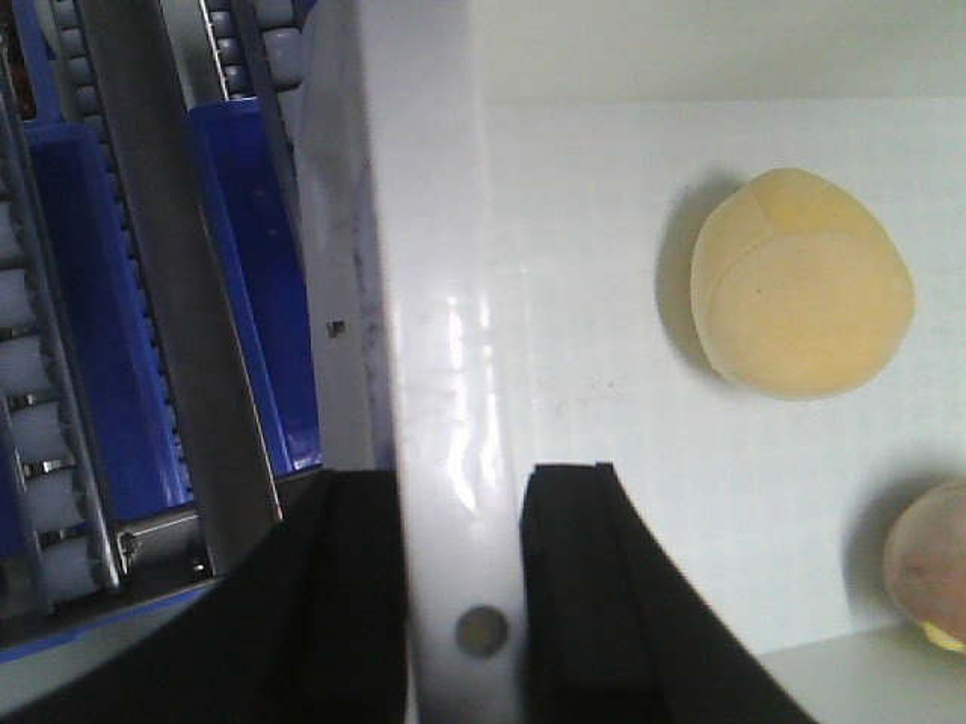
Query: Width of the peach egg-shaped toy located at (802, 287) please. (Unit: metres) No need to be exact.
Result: 0.09 m
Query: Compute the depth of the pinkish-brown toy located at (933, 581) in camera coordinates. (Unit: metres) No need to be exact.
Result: 0.31 m
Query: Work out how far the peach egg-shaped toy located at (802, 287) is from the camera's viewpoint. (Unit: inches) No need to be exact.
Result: 12 in
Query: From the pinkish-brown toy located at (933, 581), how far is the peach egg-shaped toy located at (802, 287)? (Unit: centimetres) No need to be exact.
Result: 14 cm
